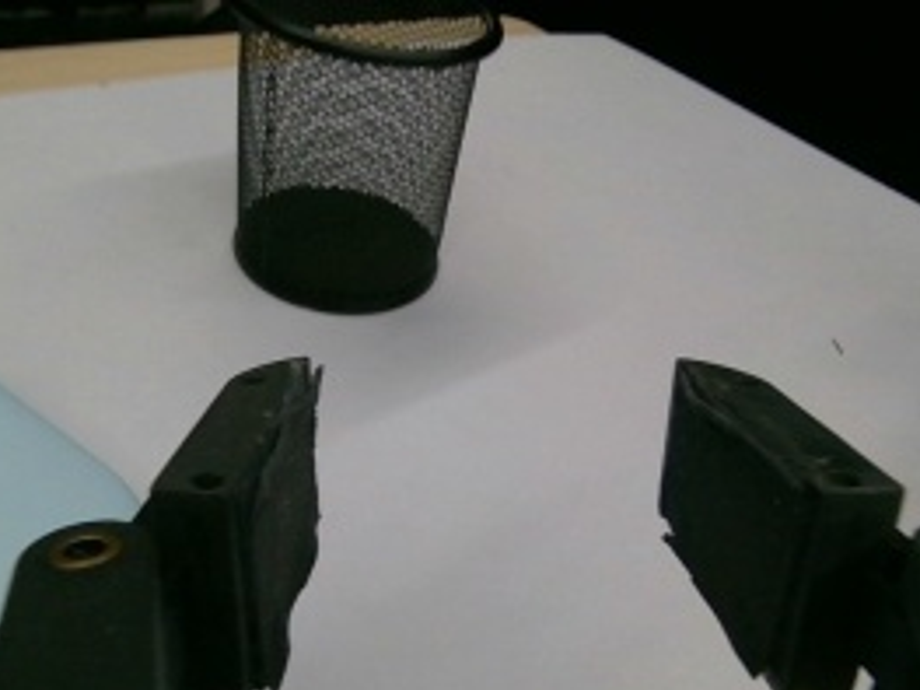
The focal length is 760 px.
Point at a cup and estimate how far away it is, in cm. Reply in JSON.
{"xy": [355, 64], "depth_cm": 21.9}
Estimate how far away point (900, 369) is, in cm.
33.6
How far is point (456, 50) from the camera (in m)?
0.23
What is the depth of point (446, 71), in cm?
23.0
